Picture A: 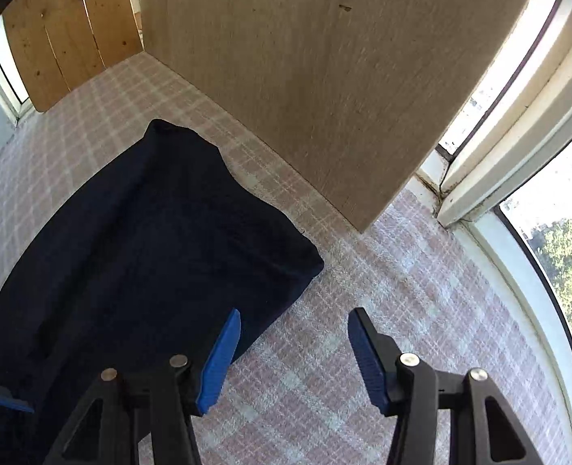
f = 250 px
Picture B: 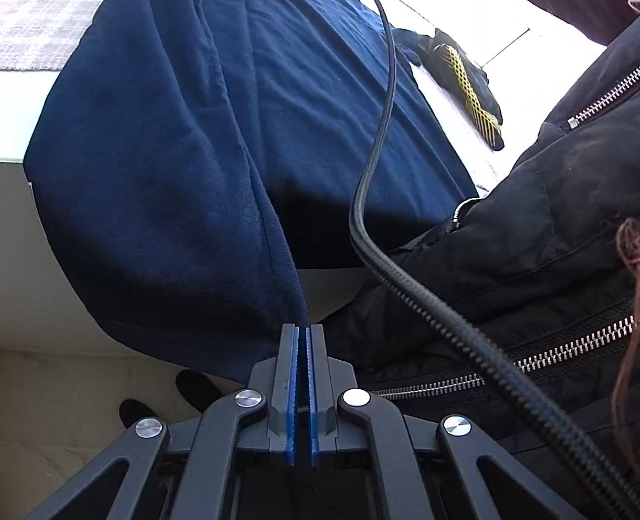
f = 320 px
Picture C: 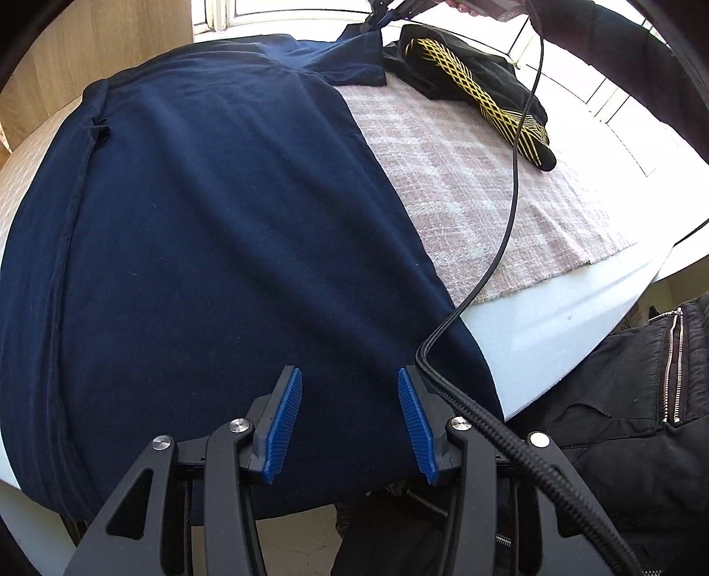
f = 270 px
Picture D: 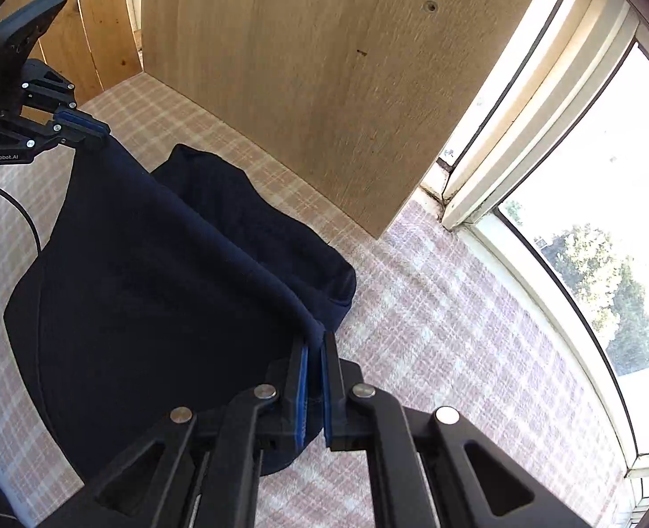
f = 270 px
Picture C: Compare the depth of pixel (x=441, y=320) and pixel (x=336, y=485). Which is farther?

Pixel (x=441, y=320)

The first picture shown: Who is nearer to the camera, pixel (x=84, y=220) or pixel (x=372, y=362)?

Pixel (x=372, y=362)

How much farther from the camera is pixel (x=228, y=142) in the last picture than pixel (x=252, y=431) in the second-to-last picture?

0.229 m

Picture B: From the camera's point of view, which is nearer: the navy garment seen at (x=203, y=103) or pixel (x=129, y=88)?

Pixel (x=129, y=88)

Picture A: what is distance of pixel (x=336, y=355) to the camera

0.171 m

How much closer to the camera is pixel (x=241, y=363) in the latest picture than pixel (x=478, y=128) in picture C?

0.081 m

